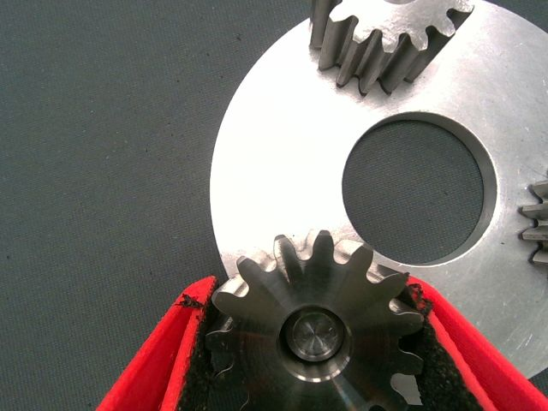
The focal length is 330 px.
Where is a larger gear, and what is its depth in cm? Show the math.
Position in the image: (317, 335)
Endpoints: (225, 320), (422, 320)
Apparent span = 422 − 225 = 197 px
True span ≈ 4.5 cm
Depth = focal length × true span / apparent span = 330 × 4.5 / 197 = 7.5 cm
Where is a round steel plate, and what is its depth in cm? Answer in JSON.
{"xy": [282, 180], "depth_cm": 10.9}
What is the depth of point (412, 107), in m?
0.112
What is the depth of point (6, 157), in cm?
11.1
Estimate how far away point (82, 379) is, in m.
0.105
